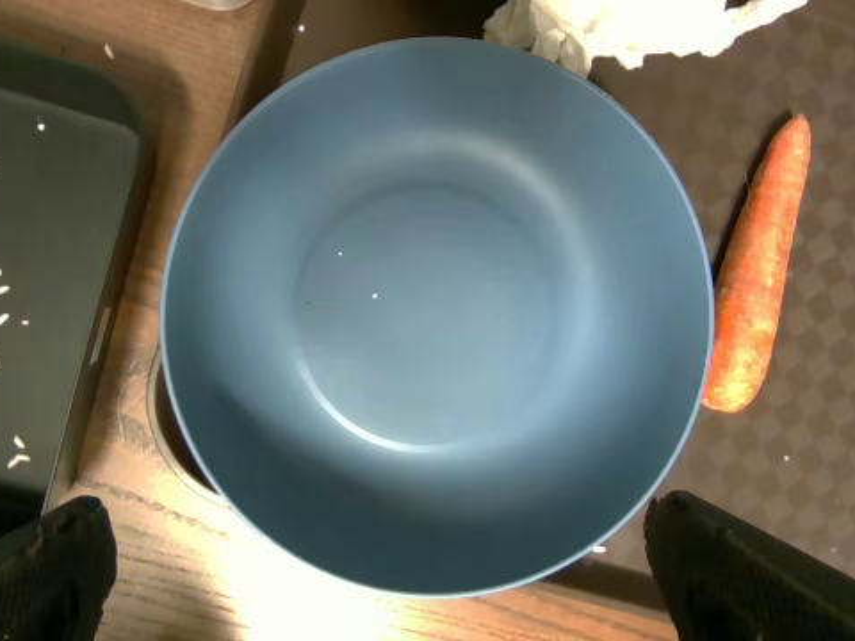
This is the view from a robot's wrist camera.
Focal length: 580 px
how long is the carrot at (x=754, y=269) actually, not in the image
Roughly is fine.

5 inches.

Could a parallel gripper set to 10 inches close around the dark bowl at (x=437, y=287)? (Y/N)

Y.

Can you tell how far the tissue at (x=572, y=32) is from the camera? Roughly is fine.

9 inches.

